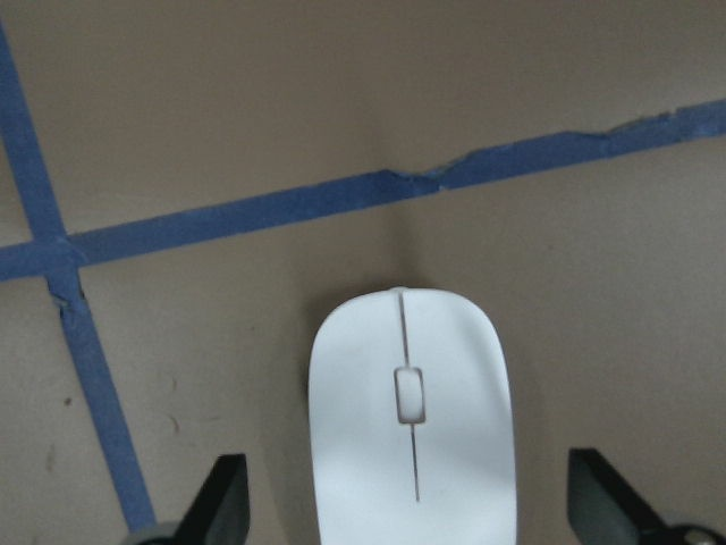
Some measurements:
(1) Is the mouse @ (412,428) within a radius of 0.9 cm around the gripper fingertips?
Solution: No
